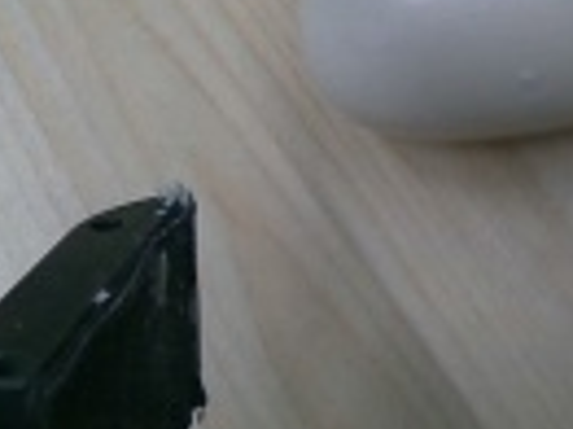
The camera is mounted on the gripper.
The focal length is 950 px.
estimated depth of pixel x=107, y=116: 6 inches
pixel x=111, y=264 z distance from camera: 3 inches
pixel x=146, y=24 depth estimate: 6 inches
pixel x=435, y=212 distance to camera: 5 inches
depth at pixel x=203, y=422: 5 inches
